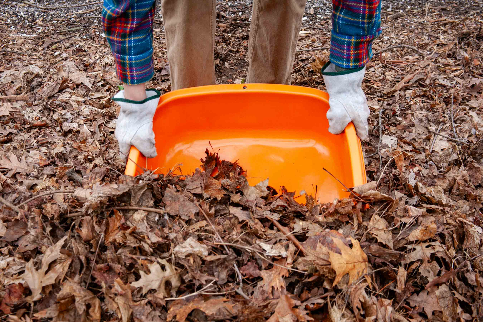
How far from the camera would you say the orange plastic leaf pan is? I need it in centimeters. Answer: 95.5
Order the white work glove seen at 346,99 and the fallen maple leaf seen at 42,273 by distance to the camera: which is closest? Answer: fallen maple leaf
Distance between the white work glove seen at 346,99 and the orange plastic leaf pan seen at 256,137 please
I need it in centimeters. Answer: 20.6
